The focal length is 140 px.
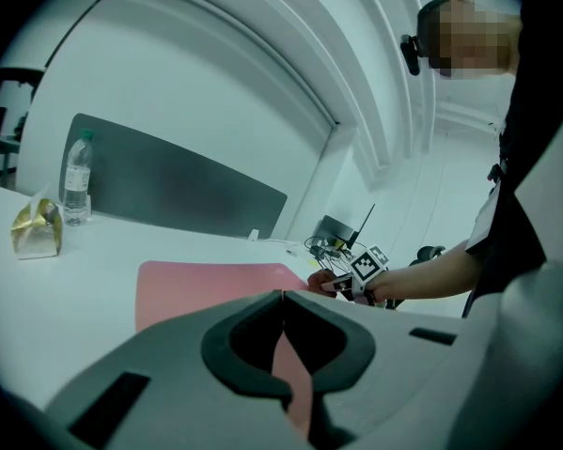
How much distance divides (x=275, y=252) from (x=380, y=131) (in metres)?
1.560

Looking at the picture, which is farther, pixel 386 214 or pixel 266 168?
pixel 386 214

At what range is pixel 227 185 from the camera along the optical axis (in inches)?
18.01

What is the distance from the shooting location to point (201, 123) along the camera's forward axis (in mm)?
509

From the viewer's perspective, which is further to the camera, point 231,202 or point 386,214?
point 386,214

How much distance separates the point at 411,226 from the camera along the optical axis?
139.1cm

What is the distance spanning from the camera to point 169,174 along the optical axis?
1.072 ft

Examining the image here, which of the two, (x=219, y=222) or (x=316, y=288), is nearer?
(x=316, y=288)

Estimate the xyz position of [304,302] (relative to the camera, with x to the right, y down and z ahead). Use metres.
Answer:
(0.015, 0.051, 0.085)

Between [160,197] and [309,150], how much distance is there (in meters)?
0.999

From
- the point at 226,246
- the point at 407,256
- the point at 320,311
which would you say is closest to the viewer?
the point at 320,311

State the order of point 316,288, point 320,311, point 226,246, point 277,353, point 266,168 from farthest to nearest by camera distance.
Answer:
1. point 266,168
2. point 226,246
3. point 316,288
4. point 277,353
5. point 320,311

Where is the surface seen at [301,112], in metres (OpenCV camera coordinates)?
(0.132, -0.770, 0.810)

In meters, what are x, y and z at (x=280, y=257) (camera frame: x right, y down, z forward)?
(-0.004, 0.139, 0.587)

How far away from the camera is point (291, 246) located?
0.748 metres

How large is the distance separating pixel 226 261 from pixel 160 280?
0.188 meters

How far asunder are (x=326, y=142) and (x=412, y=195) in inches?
54.26

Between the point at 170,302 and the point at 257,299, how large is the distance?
20.8 cm

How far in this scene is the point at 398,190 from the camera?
152.1cm

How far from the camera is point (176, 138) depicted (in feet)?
1.546

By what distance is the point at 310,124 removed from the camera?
89.9 centimetres

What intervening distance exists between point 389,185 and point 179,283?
2.236 meters

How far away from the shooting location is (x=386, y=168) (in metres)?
1.626
